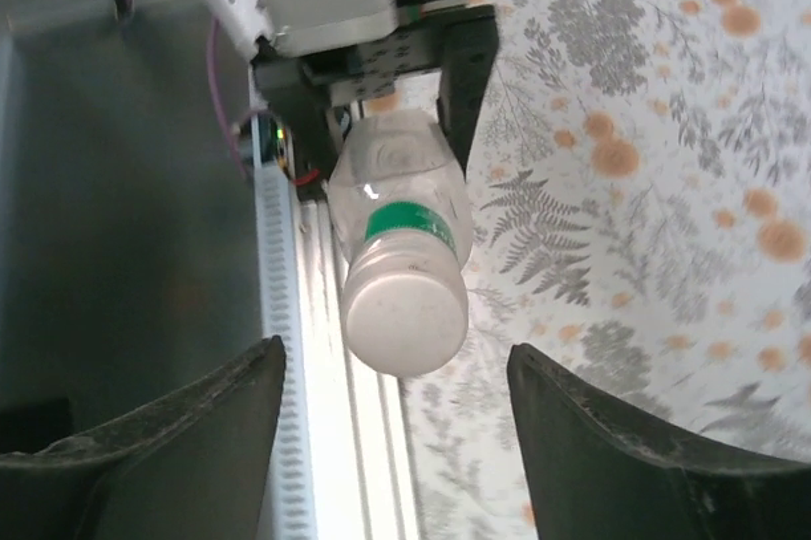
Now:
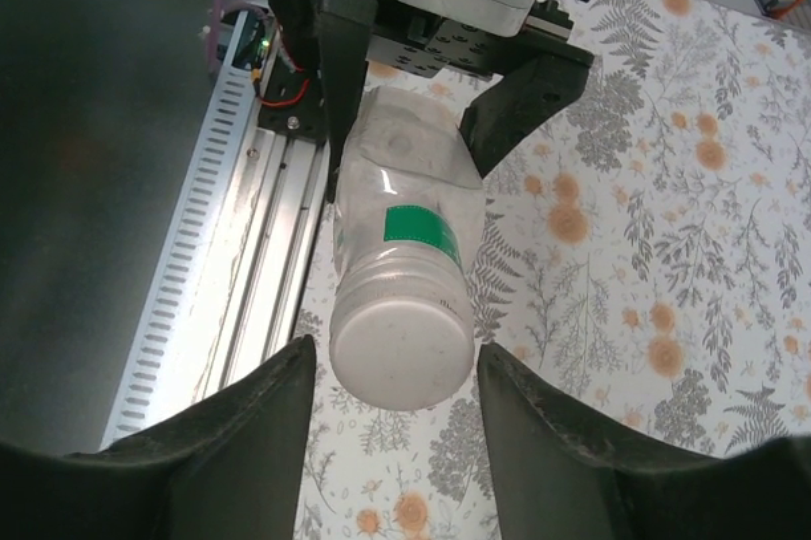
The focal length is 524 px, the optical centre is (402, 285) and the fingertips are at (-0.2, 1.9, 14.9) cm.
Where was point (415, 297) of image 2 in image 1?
[389, 271]
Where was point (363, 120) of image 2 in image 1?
[341, 157]
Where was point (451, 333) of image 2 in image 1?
[434, 290]
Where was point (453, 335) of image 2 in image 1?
[435, 290]
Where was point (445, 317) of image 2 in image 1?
[421, 279]
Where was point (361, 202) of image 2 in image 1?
[350, 221]
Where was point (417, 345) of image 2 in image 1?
[409, 310]
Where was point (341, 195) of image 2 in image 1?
[338, 224]
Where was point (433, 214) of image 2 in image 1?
[406, 202]
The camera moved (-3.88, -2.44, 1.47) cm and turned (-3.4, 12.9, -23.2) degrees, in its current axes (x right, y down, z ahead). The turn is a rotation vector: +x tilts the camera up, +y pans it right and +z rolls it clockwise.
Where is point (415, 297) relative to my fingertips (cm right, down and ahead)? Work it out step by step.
In image 1: (389, 271)
Lens distortion: small
With the camera's turn undone = (389, 271) rotated by (3.4, -12.9, 23.2) degrees = (285, 211)
Shift in x = 285 - 415 = -130 px
Pixels from centre = 285 - 402 = -117 px
Depth = (focal length * move right - pixels from centre * move ahead) / shift = (524 * (-3.88) - (-117) * 1.47) / (-130) = (-2033.12 - (-171.99)) / (-130) = -1861.13 / (-130) = 14.3 cm
Right of the camera = (x - centre x) * depth / focal length = (415 - 402) * 14.3 / 524 = 0.4 cm
Down from the camera = (y - centre y) * depth / focal length = (297 - 285) * 14.3 / 524 = 0.3 cm
From the fingertips = (right, down, depth) - fingertips = (0.4, 0.3, 14.3) - (-0.2, 1.9, 14.9) = (0.6, -1.6, -0.6) cm
Would closing now pinch that exact spot? maybe
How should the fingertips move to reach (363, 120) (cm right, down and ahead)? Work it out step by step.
In image 1: (341, 157)
Lens distortion: small
With the camera's turn undone = (341, 157) rotated by (3.4, -12.9, 23.2) degrees = (284, 79)
Shift in x = 284 - 363 = -79 px
Pixels from centre = 284 - 402 = -118 px
Depth = (focal length * move right - pixels from centre * move ahead) / shift = (524 * (-3.88) - (-118) * 1.47) / (-79) = (-2033.12 - (-173.46)) / (-79) = -1859.66 / (-79) = 23.5 cm
Right of the camera = (x - centre x) * depth / focal length = (363 - 402) * 23.5 / 524 = -1.7 cm
Down from the camera = (y - centre y) * depth / focal length = (120 - 285) * 23.5 / 524 = -7.4 cm
From the fingertips = (right, down, depth) - fingertips = (-1.7, -7.4, 23.5) - (-0.2, 1.9, 14.9) = (-1.5, -9.3, 8.6) cm
Would closing now pinch that exact spot? no
